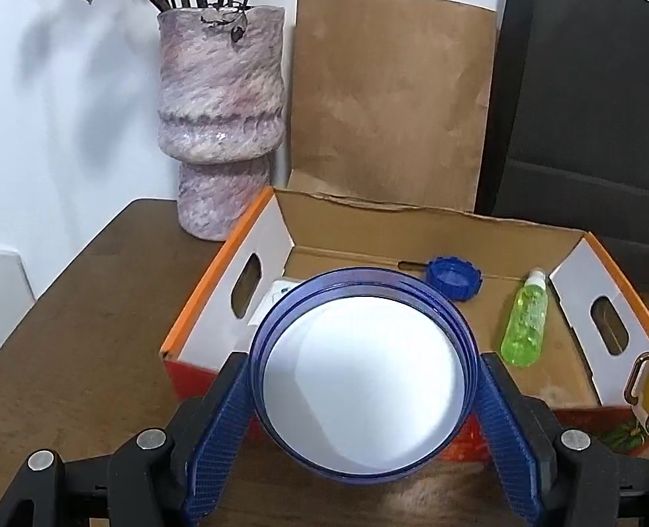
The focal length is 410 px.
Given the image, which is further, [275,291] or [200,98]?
[200,98]

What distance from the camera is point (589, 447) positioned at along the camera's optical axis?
0.066 meters

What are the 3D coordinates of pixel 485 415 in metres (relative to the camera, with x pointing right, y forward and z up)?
(0.043, 0.100, -0.042)

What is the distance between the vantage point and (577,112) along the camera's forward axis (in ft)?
0.998

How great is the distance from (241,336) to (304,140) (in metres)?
0.230

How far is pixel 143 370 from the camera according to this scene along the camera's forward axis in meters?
0.275

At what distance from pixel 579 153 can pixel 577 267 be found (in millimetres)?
113

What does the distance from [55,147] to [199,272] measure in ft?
1.187

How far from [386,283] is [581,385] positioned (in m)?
0.249

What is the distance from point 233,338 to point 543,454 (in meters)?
0.227

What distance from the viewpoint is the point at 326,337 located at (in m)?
0.129

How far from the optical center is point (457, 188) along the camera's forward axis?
39.7 cm

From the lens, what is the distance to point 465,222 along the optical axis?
0.367 m

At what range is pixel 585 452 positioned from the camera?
0.065m

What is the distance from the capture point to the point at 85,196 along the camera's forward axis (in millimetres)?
541

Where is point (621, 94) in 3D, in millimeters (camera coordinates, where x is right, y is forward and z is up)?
(278, 285, 161)

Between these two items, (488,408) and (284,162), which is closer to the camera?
(488,408)

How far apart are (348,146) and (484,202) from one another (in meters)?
0.151

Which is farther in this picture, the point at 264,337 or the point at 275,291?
the point at 275,291

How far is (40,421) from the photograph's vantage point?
0.723ft

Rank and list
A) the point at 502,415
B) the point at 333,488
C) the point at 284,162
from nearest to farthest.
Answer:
the point at 502,415 → the point at 333,488 → the point at 284,162

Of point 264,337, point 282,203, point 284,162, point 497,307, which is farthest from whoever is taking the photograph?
point 284,162

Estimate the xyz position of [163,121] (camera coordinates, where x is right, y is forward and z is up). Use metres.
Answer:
(-0.157, 0.354, 0.134)
